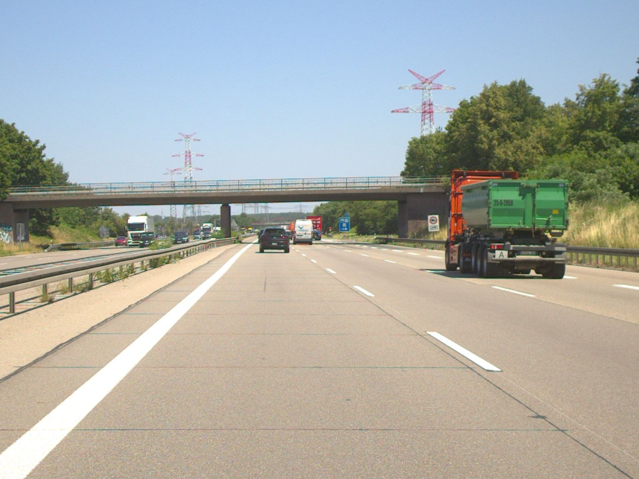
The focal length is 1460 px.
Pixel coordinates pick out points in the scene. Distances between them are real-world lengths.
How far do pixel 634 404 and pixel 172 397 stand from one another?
13.5 ft

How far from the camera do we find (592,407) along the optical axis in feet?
41.5

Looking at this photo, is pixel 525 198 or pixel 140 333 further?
pixel 525 198

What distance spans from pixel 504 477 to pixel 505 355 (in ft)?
29.1

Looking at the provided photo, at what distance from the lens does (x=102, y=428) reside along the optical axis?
1096 cm

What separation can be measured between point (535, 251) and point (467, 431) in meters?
34.9

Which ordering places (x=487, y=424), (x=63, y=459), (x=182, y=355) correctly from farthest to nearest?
(x=182, y=355), (x=487, y=424), (x=63, y=459)

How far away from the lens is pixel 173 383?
1418 centimetres

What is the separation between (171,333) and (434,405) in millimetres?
8611

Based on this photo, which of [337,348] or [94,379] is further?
[337,348]

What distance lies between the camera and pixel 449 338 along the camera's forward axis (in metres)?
20.3

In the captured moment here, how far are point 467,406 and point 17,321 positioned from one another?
503 inches

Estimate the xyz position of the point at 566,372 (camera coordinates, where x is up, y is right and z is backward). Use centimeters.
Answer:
(-143, 266, -1581)

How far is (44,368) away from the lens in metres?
15.7

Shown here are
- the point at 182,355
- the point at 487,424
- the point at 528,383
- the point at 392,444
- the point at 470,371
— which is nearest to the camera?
the point at 392,444

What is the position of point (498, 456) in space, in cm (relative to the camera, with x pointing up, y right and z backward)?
(-145, 120, -986)

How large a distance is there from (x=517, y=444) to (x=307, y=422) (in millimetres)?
1793

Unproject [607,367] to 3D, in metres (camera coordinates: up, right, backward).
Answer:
(-1.41, 3.18, -16.28)

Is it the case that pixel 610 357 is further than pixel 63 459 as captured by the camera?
Yes

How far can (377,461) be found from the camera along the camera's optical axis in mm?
9741

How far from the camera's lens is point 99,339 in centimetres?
1954

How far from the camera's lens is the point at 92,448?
32.9ft

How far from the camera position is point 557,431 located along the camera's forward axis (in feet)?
36.7
